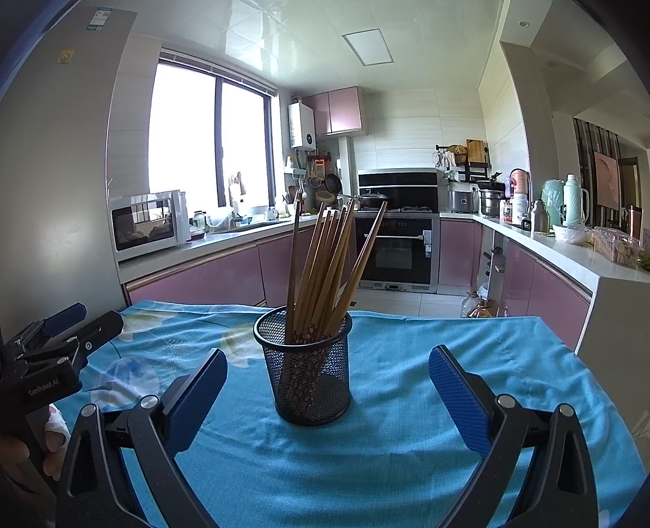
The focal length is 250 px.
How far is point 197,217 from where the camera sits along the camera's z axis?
58.83 inches

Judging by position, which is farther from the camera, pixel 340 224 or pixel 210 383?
pixel 340 224

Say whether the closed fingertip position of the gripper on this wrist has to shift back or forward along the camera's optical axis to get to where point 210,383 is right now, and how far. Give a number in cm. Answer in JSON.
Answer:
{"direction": "back", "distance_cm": 4.0}

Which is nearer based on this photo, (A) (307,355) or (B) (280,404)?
(A) (307,355)

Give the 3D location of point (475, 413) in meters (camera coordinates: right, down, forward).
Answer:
(0.050, 0.044, 0.064)

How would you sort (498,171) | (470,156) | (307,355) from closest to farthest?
(307,355) → (498,171) → (470,156)

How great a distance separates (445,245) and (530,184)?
1061 mm

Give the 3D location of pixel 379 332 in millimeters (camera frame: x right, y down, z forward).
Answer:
(82, 80, 376)

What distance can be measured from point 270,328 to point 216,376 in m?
0.15

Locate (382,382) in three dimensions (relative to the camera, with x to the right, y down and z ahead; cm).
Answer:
(6.5, 11.7, 26.7)

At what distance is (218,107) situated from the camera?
5.131 feet

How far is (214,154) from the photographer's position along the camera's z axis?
1669 mm

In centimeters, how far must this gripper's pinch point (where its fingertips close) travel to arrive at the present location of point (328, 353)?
7.3

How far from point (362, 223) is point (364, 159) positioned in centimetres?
94.7

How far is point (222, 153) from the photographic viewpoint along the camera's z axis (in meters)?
1.75

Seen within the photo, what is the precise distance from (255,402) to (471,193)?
2.56 metres

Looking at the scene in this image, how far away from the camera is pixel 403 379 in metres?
0.27

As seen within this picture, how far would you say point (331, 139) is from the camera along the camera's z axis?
2680mm

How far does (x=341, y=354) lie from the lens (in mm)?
211

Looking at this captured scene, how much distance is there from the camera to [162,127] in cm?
114.8

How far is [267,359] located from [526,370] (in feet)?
1.01

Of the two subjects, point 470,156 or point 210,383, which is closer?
point 210,383

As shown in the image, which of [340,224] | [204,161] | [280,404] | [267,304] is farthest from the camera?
[204,161]

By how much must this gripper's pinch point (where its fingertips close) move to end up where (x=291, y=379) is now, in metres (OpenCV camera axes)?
(-0.031, 0.048, 0.072)

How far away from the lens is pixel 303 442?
0.19 metres

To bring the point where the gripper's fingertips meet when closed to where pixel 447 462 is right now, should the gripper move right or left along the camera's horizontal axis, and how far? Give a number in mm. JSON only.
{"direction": "right", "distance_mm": 99}

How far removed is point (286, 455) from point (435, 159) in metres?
2.93
